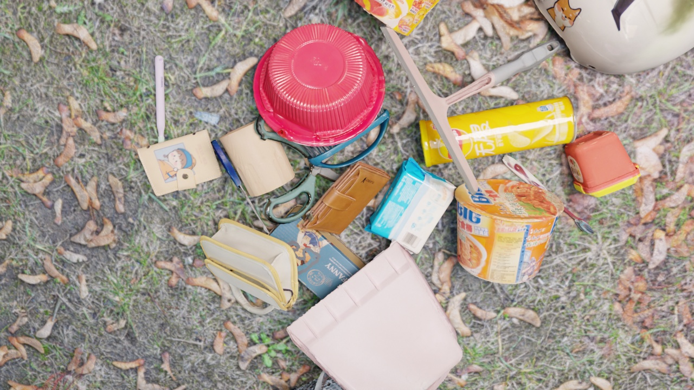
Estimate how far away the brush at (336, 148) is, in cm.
75.0
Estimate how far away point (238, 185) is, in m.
0.778
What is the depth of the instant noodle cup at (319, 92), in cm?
69.9
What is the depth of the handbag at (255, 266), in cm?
81.4
